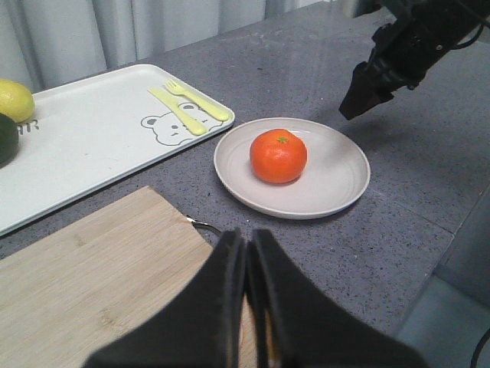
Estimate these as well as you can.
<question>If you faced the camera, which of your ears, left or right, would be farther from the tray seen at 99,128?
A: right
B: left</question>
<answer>B</answer>
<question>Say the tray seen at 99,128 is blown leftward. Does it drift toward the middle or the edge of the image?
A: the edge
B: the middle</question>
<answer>A</answer>
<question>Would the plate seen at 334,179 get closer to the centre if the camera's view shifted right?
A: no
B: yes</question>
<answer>B</answer>
